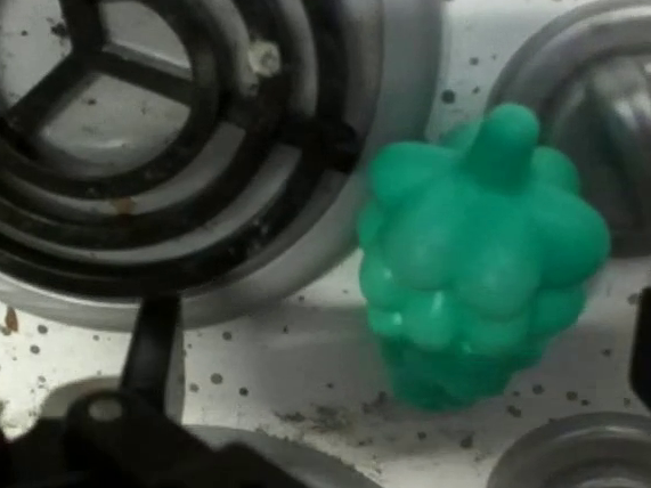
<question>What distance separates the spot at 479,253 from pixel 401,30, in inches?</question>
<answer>~1.8 inches</answer>
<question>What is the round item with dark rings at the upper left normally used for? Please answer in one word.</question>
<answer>Cooking</answer>
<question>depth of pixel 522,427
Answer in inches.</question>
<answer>~7.9 inches</answer>
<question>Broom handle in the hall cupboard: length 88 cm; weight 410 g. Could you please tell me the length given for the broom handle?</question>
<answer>88 cm</answer>
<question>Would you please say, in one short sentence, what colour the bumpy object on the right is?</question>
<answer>The bumpy object is green.</answer>
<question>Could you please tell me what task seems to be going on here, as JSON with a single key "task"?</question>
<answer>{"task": "picking up or putting down a toy shaped like a bunch of grapes on a stovetop"}</answer>
